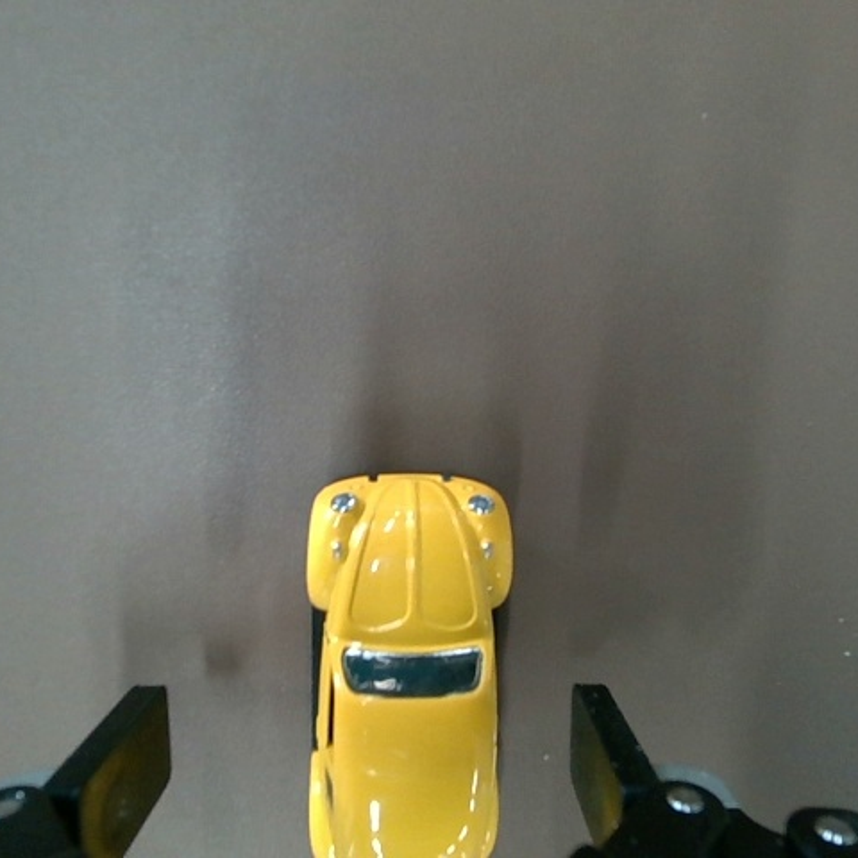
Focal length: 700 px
I want to touch the yellow beetle car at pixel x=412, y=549. How should I move, in my own frame? Answer in millimeters.
10 millimeters to the right / 39 millimeters up / 11 millimeters back
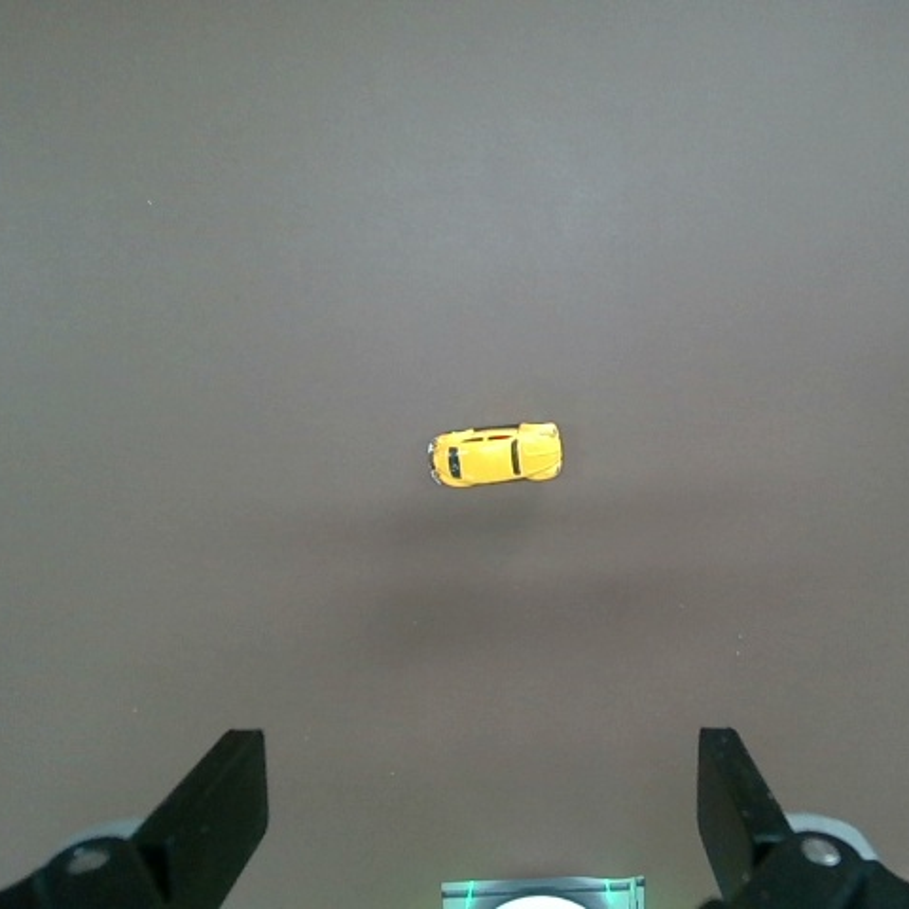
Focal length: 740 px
I want to touch the yellow beetle car. How should I move, in my own frame? Answer in millimeters.
28 millimeters to the left / 31 millimeters up / 430 millimeters forward
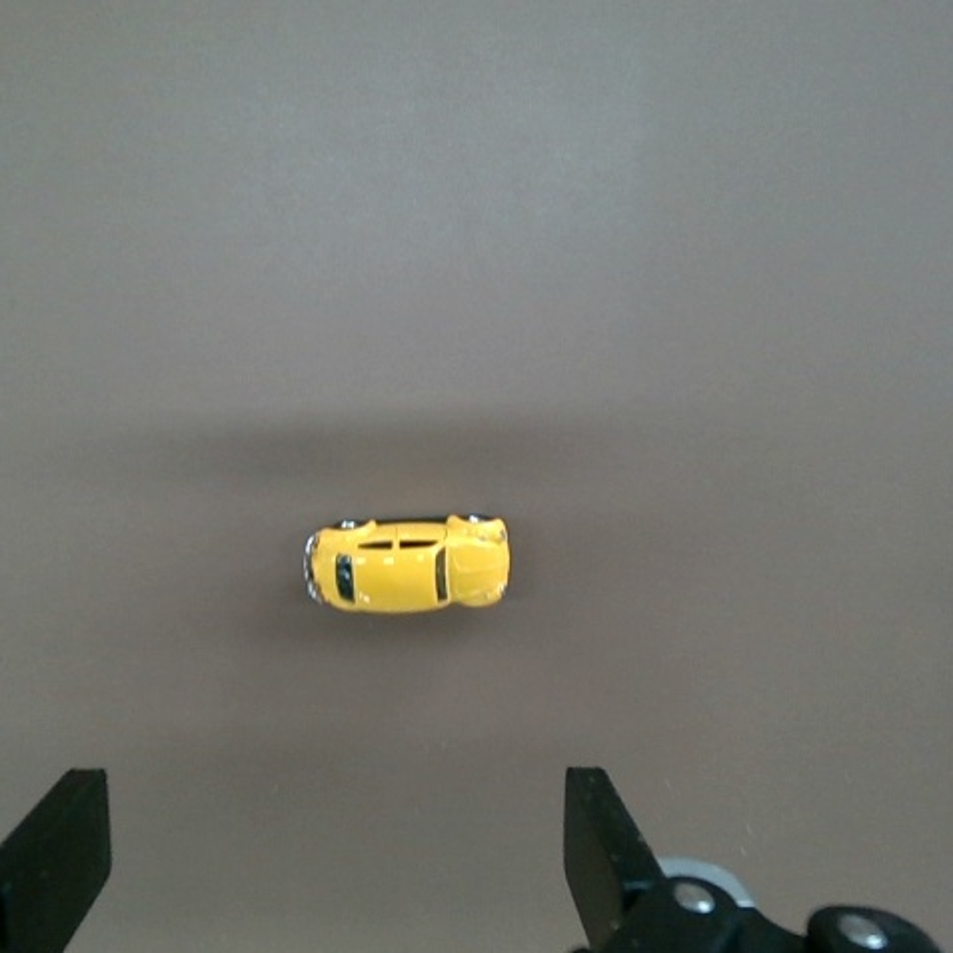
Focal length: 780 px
I want to touch the yellow beetle car. How should I move, in my own frame? Answer in millimeters.
5 millimeters to the right / 3 millimeters up / 232 millimeters forward
